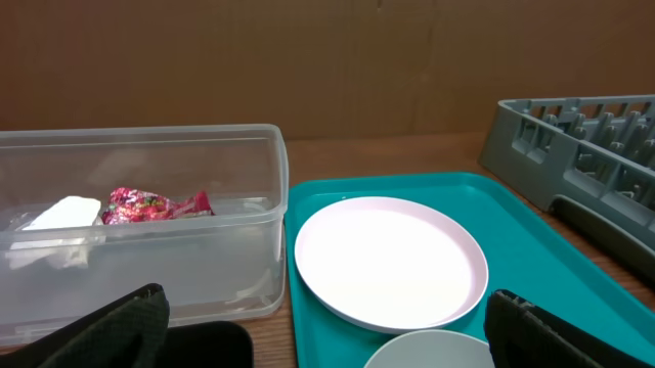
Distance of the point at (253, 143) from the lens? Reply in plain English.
Depth: 0.389 meters.

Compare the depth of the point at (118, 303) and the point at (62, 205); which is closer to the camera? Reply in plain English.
It looks like the point at (118, 303) is nearer.

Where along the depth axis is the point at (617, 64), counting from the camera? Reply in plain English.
Roughly 0.670 meters from the viewpoint.

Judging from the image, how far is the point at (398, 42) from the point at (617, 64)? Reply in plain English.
About 0.479 meters apart.

